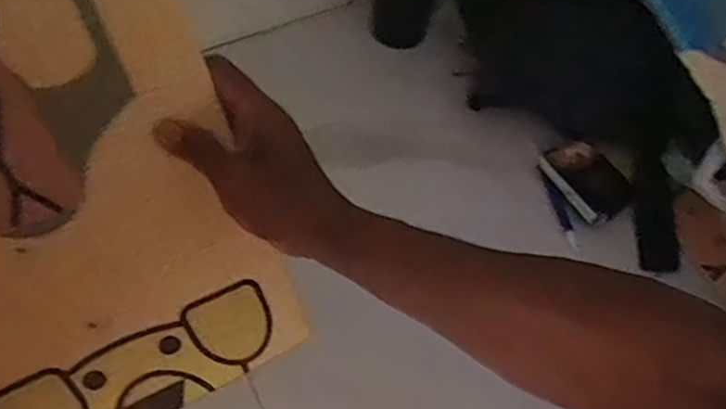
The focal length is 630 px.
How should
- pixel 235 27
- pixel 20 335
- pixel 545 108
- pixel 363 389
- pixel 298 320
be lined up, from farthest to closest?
1. pixel 363 389
2. pixel 235 27
3. pixel 545 108
4. pixel 298 320
5. pixel 20 335

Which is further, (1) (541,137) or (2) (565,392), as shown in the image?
(1) (541,137)

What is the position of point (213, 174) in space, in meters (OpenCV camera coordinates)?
(-0.089, -0.018, 0.373)

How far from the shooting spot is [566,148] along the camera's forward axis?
2.192ft

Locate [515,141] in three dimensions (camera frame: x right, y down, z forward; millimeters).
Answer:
(167, -69, 690)

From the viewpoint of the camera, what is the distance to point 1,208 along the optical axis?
37.3 cm

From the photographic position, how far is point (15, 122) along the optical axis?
1.144 feet

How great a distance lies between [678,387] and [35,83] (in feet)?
1.24

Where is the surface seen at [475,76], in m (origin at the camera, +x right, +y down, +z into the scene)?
(0.127, -0.144, 0.709)

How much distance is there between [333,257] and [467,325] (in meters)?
0.09

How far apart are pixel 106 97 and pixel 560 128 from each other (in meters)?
0.48

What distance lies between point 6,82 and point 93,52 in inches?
1.92

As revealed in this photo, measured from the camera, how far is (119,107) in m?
0.36

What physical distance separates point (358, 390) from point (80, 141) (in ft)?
2.04

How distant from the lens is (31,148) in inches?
14.19

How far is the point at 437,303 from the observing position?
38.0 cm

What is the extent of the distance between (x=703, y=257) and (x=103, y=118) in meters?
0.56

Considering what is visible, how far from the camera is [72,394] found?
1.487 ft

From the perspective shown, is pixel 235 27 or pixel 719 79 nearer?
pixel 719 79

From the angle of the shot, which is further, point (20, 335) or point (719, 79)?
point (719, 79)

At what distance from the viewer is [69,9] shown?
321 mm

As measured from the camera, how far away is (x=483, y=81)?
70.0 centimetres

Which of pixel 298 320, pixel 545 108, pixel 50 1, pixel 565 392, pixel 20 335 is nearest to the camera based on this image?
pixel 50 1
